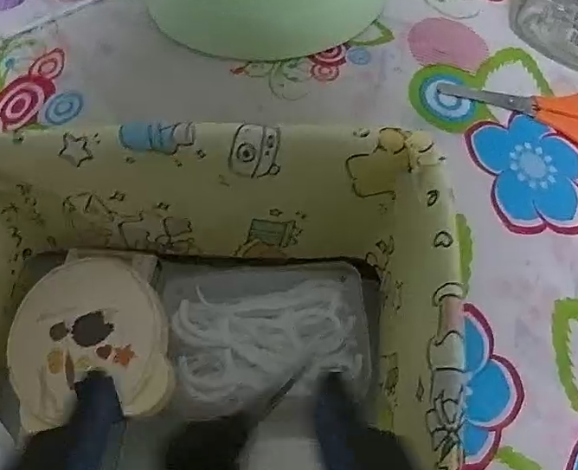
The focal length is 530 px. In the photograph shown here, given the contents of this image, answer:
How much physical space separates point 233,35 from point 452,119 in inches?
5.86

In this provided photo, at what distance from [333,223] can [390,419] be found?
7.9 cm

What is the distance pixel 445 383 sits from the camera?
142 millimetres

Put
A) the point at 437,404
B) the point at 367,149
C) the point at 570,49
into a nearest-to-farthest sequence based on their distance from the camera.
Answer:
1. the point at 437,404
2. the point at 367,149
3. the point at 570,49

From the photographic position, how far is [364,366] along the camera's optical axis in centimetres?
21.6

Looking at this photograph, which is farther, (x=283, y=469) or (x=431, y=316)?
(x=283, y=469)

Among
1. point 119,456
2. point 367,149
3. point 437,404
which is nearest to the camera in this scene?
point 437,404

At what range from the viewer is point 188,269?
23.6cm

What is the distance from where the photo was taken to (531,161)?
296mm

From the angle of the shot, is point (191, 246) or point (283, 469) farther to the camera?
point (191, 246)

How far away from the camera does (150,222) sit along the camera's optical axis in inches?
8.50

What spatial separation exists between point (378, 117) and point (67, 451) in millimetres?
266

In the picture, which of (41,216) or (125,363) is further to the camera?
(41,216)

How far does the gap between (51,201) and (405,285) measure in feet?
0.477

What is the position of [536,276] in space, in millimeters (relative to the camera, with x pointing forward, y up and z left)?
(262, -21, -132)

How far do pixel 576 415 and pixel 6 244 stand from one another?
0.944 feet

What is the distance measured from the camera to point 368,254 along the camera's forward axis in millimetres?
231

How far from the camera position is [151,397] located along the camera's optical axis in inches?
7.48

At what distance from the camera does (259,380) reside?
0.211 meters

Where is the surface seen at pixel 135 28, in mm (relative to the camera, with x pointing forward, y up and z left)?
(350, 149, 106)

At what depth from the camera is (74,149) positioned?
183 mm

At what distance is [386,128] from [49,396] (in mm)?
165

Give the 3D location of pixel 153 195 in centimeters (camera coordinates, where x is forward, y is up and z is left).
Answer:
(20.1, 1.6, 5.2)
